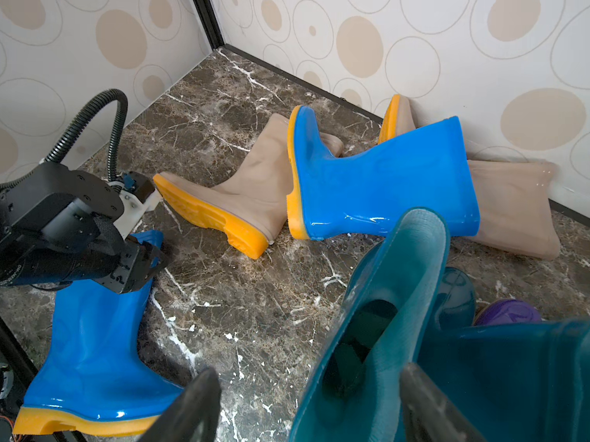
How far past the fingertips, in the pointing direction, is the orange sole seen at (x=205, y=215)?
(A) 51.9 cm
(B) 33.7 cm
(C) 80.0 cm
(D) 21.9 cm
B
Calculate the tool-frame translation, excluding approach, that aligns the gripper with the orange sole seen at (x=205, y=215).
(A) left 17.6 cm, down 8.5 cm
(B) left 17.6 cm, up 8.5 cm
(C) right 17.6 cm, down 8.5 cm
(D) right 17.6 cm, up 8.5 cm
A
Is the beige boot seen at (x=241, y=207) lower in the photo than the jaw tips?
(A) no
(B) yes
A
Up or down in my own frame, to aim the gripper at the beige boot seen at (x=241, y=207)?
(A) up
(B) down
B
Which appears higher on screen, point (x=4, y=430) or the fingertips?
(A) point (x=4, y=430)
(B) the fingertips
B
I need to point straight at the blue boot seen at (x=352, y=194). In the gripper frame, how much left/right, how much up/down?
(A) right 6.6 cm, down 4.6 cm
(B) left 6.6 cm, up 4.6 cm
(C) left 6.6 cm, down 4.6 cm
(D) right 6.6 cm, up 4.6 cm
A
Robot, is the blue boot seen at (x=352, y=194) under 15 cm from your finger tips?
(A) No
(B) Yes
A
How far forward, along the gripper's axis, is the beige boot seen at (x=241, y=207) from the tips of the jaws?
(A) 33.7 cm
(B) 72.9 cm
A
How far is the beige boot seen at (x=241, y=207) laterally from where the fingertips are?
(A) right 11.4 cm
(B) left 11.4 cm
B
